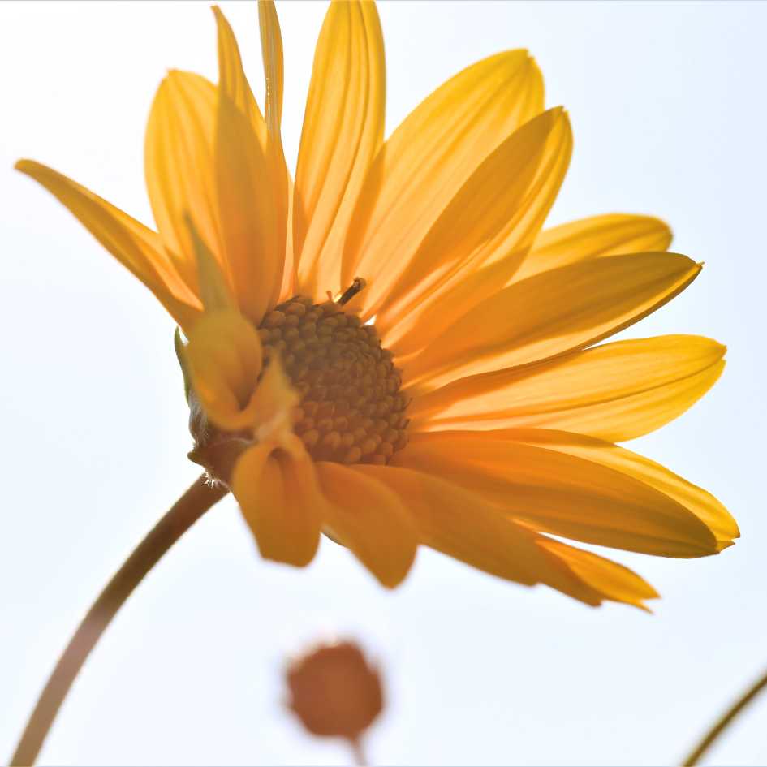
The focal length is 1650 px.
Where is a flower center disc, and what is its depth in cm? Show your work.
Location: (338, 381)
Edges: (290, 299), (386, 463)
Size in the image = √((386 - 290)² + (463 - 299)²) = 190 px
Real size ≈ 1.6 cm
Distance = focal length · real size / size in the image = 1650 · 1.6 / 190 = 13.9 cm
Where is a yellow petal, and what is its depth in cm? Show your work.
Location: (563, 493)
Edges: (410, 444), (717, 546)
Size in the image = √((717 - 410)² + (546 - 444)²) = 324 px
Real size ≈ 2.6 cm
Distance = focal length · real size / size in the image = 1650 · 2.6 / 324 = 13.2 cm
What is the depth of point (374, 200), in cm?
14.6
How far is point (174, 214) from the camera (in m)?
0.124
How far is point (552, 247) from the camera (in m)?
0.149
